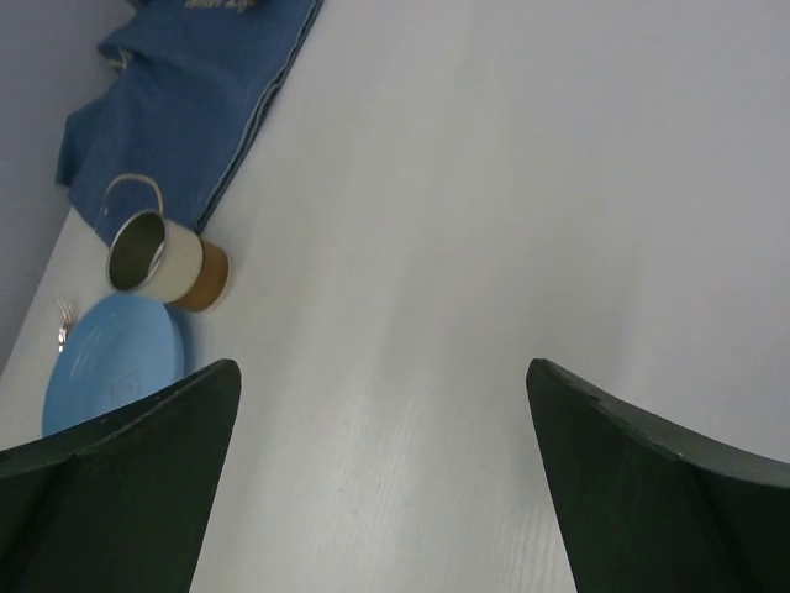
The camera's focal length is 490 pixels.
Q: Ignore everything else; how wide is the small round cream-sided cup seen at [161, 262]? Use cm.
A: 6.7 cm, roughly.
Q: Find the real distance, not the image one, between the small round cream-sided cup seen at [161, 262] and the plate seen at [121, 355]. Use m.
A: approx 0.162 m
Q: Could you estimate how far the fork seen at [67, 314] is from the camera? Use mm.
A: I'd estimate 581 mm.
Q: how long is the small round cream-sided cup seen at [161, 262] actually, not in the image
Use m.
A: I'd say 0.106 m.
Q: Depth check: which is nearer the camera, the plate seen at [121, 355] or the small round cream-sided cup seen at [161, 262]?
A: Should be the small round cream-sided cup.
